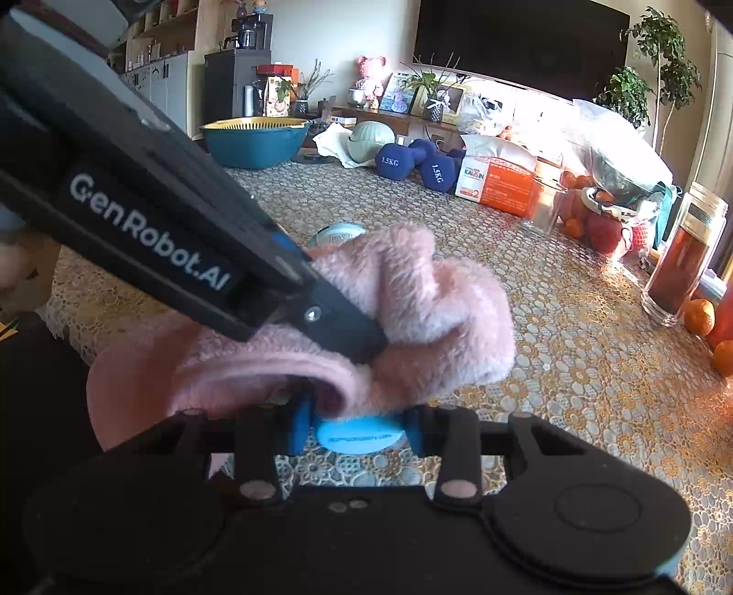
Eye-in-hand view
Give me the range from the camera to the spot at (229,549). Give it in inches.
1.6
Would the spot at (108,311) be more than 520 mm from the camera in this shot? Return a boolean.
False
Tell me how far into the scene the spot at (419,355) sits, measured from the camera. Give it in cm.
11.3
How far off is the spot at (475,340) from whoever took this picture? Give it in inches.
4.2
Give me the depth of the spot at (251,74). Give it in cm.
207.4
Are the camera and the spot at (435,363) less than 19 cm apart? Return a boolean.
True
